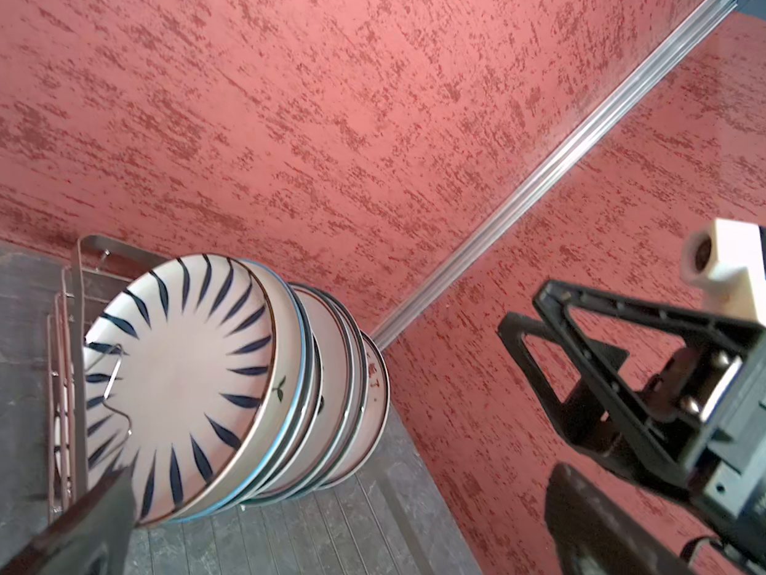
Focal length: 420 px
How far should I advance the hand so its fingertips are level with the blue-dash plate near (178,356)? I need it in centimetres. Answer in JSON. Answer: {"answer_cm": 21.5}
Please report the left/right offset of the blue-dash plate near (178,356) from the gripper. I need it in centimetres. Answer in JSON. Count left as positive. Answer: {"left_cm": 13.2}
